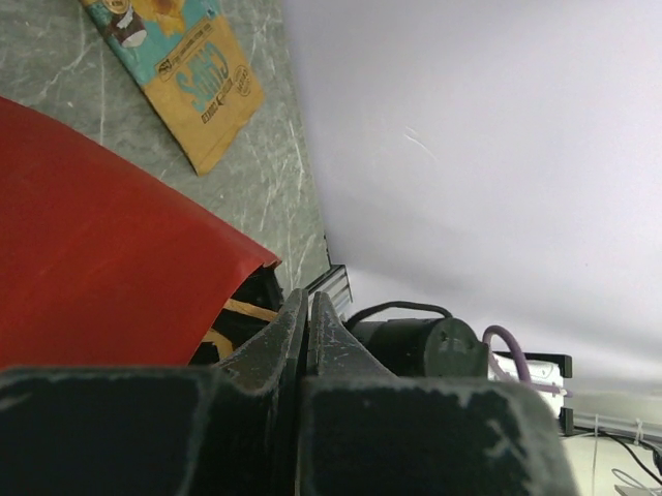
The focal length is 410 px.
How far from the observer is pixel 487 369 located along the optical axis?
282 millimetres

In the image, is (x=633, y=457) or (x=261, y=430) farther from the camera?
(x=633, y=457)

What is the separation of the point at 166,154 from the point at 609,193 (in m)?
0.663

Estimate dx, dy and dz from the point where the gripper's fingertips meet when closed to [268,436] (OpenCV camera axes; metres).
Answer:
(-0.009, 0.006, -0.097)

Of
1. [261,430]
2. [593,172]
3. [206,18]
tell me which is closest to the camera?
[261,430]

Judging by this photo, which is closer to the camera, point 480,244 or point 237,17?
point 237,17

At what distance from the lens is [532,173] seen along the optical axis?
67.2 cm

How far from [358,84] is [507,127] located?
0.914 ft

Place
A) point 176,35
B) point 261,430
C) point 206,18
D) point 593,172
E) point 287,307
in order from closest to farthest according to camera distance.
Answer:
point 261,430
point 287,307
point 176,35
point 206,18
point 593,172

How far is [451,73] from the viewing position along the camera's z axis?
0.676 meters

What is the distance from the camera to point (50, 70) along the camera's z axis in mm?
395

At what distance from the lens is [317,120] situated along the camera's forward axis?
0.820 m

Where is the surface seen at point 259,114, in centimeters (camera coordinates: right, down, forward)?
(-11.8, -22.7, 67.1)

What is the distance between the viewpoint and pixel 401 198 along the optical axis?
79.5 cm

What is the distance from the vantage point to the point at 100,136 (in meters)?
0.439

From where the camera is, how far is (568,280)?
0.714m

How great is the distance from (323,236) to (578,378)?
577mm

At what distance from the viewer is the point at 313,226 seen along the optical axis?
813 millimetres

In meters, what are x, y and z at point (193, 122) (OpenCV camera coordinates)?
(-0.179, -0.169, 0.531)

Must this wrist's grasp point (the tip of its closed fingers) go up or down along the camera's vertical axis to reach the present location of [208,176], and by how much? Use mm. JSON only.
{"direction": "up", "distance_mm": 124}

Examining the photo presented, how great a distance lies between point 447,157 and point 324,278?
0.338 m

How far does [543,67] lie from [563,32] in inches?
1.98

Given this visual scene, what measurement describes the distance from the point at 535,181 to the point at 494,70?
0.193 meters

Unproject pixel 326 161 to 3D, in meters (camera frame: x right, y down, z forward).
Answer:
(-0.008, -0.185, 0.842)

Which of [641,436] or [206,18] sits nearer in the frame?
[206,18]

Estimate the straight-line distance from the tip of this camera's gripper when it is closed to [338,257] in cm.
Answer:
76.7

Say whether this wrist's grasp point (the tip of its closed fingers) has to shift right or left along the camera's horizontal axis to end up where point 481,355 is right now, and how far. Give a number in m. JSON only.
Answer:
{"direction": "right", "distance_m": 0.102}
